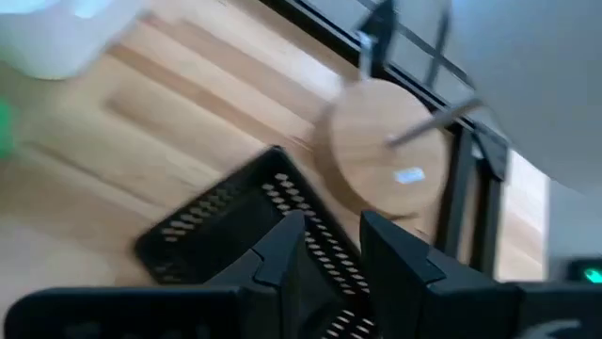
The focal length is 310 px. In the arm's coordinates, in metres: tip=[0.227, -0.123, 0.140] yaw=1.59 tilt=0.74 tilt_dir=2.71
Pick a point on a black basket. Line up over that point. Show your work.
Black basket: pixel (226, 234)
Spot straight below the gripper: (246, 245)
Error right in the image ≈ -0.017 m
Error up in the image ≈ 0.007 m
Image right, in the arm's axes = (cos(yaw), sin(yaw)) = (cos(1.59), sin(1.59)) = (-0.019, 1.000)
Image up, in the arm's axes = (-sin(yaw), cos(yaw)) = (-1.000, -0.019)
Move = error right × image right + error up × image up = -0.017 × (-0.019, 1.000) + 0.007 × (-1.000, -0.019) = (-0.007, -0.017) m
Target = tip + move = (0.227, -0.123) + (-0.007, -0.017) = (0.220, -0.140) m
Length of the move = √((-0.007)² + (-0.017)²) = 0.018 m
Lined up before moving (within 0.02 m)? 0.018 < 0.02, so yes
